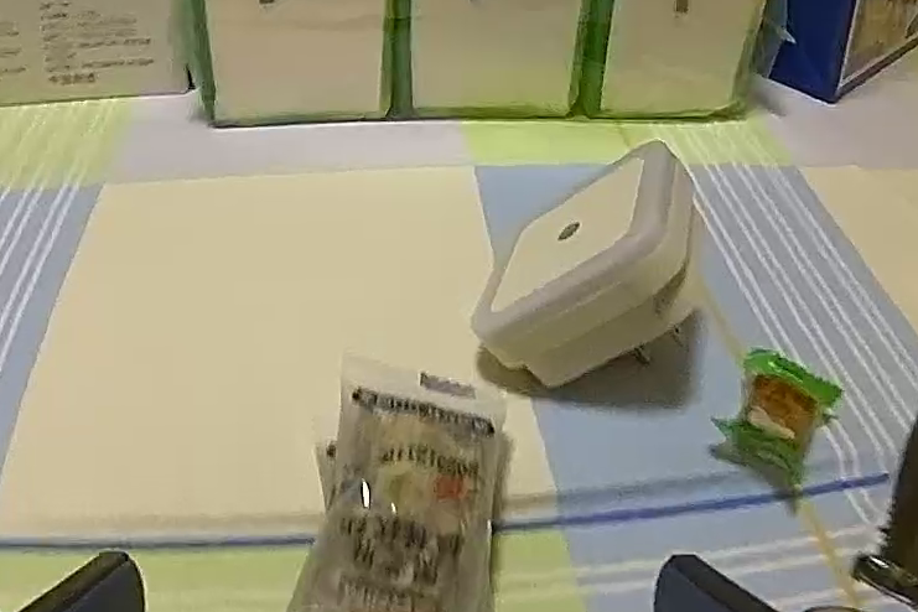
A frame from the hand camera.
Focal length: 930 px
[request] If the image were flipped vertically, which would be further left, the green-wrapped candy at pixel (777, 411) or the white plug adapter?
[reply] the white plug adapter
[request] With the origin at the white plug adapter and x increasing to the right in the image, is the green-wrapped candy at pixel (777, 411)'s x coordinate negative or positive?
[reply] positive
